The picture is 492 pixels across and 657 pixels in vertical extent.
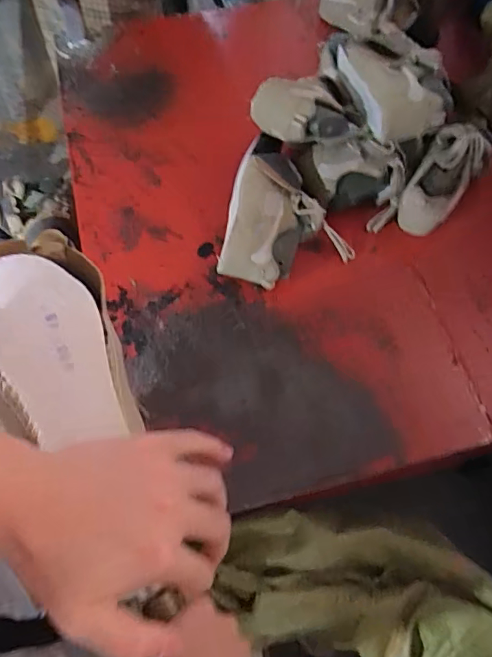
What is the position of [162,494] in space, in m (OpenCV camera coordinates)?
(-0.050, 0.099, 0.298)

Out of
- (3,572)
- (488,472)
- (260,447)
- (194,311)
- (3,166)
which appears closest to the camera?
(3,572)

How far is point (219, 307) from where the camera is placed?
770 mm

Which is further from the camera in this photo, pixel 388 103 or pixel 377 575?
pixel 377 575

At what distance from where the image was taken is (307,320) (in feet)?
2.49

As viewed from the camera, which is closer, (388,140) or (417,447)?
(417,447)

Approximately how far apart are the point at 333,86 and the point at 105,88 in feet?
1.61

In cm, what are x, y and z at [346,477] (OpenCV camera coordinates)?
(13.5, 20.0, 66.7)

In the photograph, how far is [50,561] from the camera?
0.877 ft

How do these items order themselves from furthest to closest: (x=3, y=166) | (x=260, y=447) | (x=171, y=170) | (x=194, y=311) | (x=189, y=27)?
(x=3, y=166), (x=189, y=27), (x=171, y=170), (x=194, y=311), (x=260, y=447)

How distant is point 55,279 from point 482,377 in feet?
1.97

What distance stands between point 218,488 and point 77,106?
88.4 centimetres

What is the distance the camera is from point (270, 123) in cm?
74.1

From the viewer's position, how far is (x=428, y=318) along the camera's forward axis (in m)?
0.77

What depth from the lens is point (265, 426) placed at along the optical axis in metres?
0.69

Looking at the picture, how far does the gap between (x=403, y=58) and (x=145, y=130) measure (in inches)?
18.16

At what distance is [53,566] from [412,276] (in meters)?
0.68

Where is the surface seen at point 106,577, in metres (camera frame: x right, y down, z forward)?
(-0.075, 0.133, 0.266)

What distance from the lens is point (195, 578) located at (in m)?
0.29

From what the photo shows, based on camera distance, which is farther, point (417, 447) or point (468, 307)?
point (468, 307)

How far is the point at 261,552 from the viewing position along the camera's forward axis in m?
0.78

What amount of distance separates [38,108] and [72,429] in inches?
80.26

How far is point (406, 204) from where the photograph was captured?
79.3 cm
